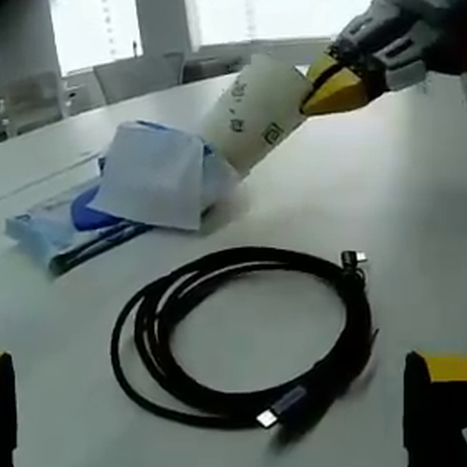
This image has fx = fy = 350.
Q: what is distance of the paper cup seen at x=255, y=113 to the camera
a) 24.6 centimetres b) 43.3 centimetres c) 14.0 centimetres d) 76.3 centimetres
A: a) 24.6 centimetres
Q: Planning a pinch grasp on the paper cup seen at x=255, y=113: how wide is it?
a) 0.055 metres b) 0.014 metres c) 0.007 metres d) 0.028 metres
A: a) 0.055 metres
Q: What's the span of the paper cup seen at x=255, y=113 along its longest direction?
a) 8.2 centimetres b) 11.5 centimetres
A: a) 8.2 centimetres
